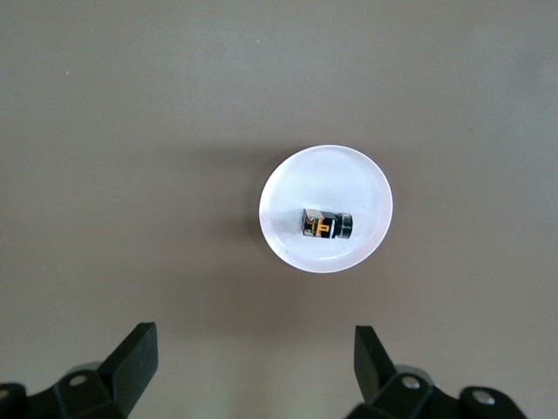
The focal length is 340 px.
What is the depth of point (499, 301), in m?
0.543
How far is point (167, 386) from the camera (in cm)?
57.0
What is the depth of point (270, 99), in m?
0.437
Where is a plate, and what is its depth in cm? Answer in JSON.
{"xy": [324, 178], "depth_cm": 46.9}
